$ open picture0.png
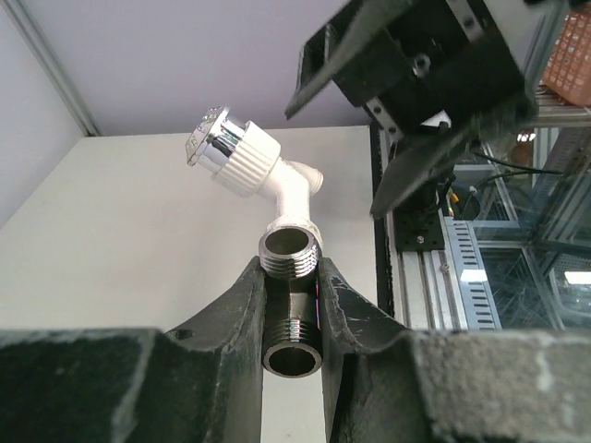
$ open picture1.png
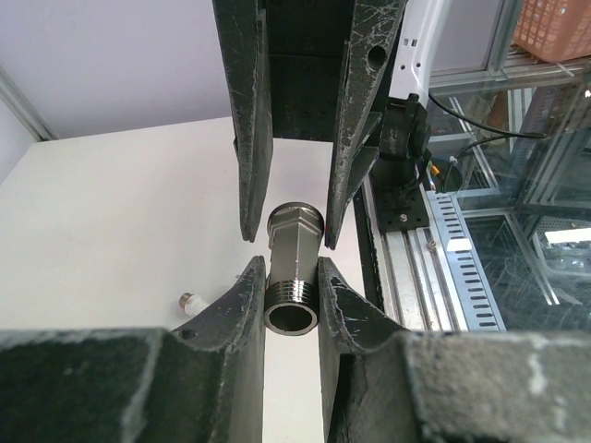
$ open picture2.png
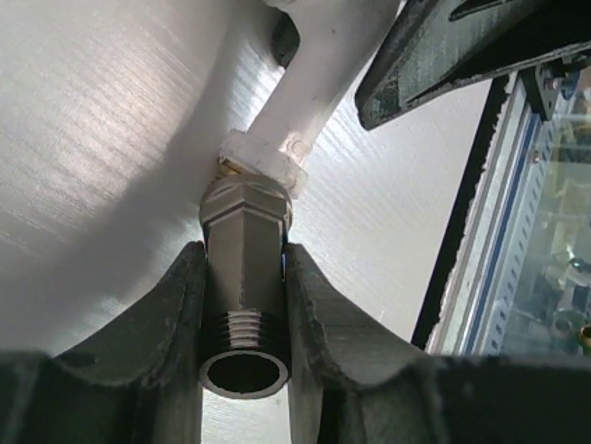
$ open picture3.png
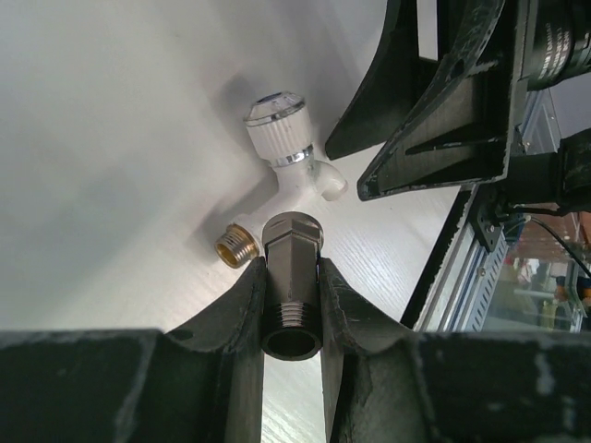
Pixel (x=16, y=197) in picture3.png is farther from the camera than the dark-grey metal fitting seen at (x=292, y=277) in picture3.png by 27 millimetres.
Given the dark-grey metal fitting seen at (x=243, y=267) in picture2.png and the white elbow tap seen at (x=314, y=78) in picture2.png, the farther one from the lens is the white elbow tap.
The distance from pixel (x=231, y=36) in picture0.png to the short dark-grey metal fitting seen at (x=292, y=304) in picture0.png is 744 millimetres.
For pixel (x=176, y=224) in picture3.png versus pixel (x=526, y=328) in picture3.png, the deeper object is pixel (x=526, y=328) in picture3.png.
